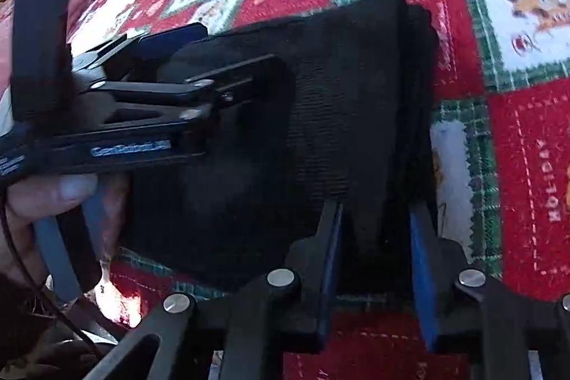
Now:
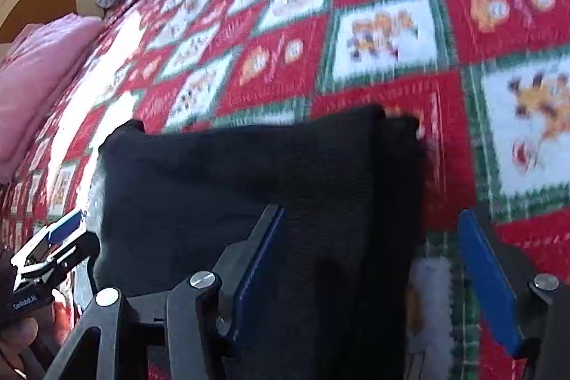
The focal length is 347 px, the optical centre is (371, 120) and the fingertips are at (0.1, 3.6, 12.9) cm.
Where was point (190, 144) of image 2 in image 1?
[227, 40]
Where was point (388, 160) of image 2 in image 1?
[413, 31]
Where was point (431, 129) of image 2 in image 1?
[440, 26]
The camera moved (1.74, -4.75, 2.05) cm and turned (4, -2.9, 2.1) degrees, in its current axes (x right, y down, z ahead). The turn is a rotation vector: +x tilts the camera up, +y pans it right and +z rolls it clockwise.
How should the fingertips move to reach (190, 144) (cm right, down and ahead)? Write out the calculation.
Match in image 1: (227, 40)
Lens distortion: too large to triangulate
Estimated depth ≈ 18.1 cm
Right of the camera ≈ -10.5 cm
Down from the camera ≈ 1.4 cm
From the fingertips = (right, down, depth) − fingertips = (-10.5, 1.4, 18.1) − (0.1, 3.6, 12.9) = (-10.6, -2.2, 5.2) cm
Would the fingertips close on that exact spot? no
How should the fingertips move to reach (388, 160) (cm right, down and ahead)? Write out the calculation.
Match in image 1: (413, 31)
Lens distortion: small
With the camera's turn undone = (413, 31) rotated by (-4, 2.9, -2.1) degrees = (427, 54)
Parallax in y = 54 − 160 = -106 px
Pixels from centre = 54 − 120 = -66 px
Depth = (focal length × move down − pixels from centre × move ahead) ÷ parallax = (347 × (-4.75) − (-66) × 2.05) ÷ (-106) = (-1648.25 − (-135.3)) ÷ (-106) = -1512.95 ÷ (-106) = 14.3 cm
Right of the camera = (x − centre x) × depth ÷ focal length = (388 − 371) × 14.3 ÷ 347 = 0.7 cm
Down from the camera = (y − centre y) × depth ÷ focal length = (160 − 120) × 14.3 ÷ 347 = 1.6 cm
From the fingertips = (right, down, depth) − fingertips = (0.7, 1.6, 14.3) − (0.1, 3.6, 12.9) = (0.6, -2.0, 1.4) cm
Would the fingertips close on that exact spot? no
